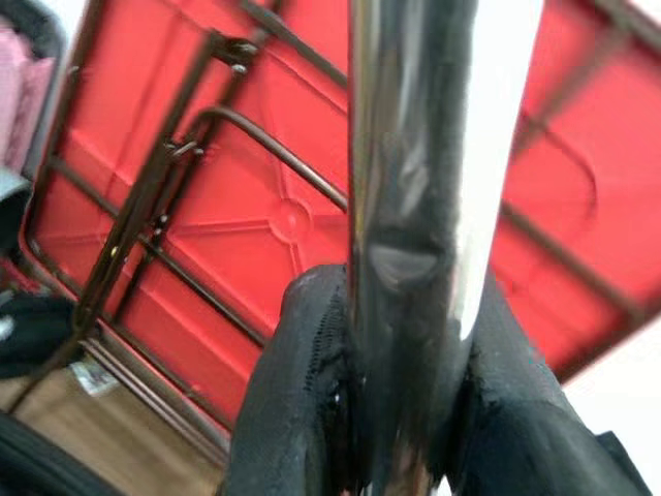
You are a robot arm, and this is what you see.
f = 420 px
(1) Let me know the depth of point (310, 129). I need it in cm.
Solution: 57.0 cm
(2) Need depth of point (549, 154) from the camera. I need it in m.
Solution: 0.491 m
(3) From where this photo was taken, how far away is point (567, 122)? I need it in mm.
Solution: 477 mm
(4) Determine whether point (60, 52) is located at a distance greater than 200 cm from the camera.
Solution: no
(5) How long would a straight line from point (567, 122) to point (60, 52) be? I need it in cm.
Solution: 82.6 cm
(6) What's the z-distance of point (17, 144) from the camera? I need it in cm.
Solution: 79.3 cm
